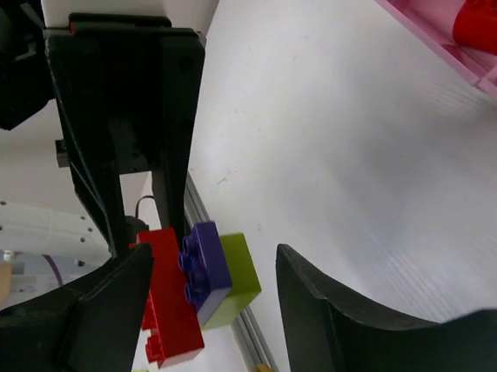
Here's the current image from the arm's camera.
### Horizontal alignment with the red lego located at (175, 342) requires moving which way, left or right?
Confirmed: left.

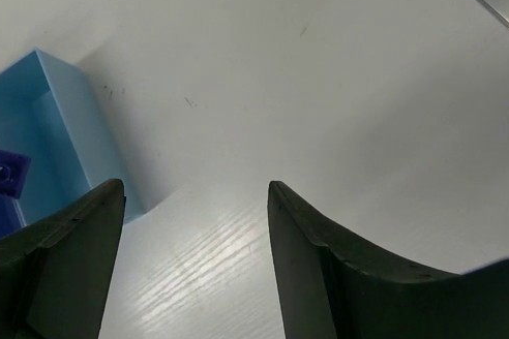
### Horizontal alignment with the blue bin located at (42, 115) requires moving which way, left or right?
Confirmed: left.

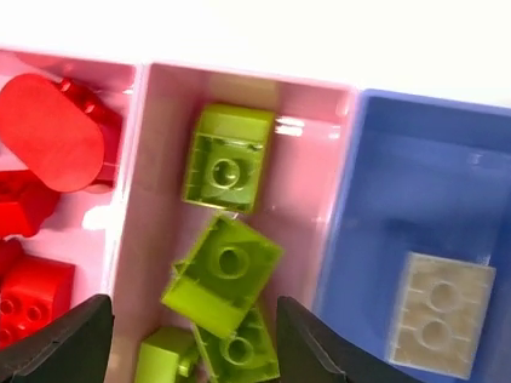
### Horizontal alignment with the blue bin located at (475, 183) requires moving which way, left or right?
Confirmed: right.

